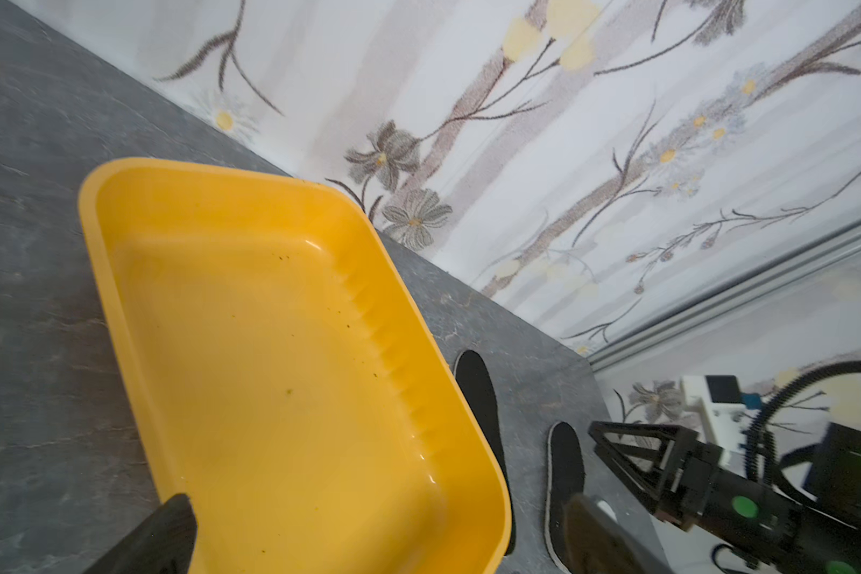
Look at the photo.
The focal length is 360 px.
Input: In the direction the gripper is pointing, how far off is the black insole in inches?
Output: 13.7 inches.
Input: Is the black insole positioned to the left or right of the gripper in this frame?
Output: Right.
Input: How far is the shallow orange-yellow plastic storage box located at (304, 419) from the end of the gripper fingers in inches?
Output: 8.7 inches.
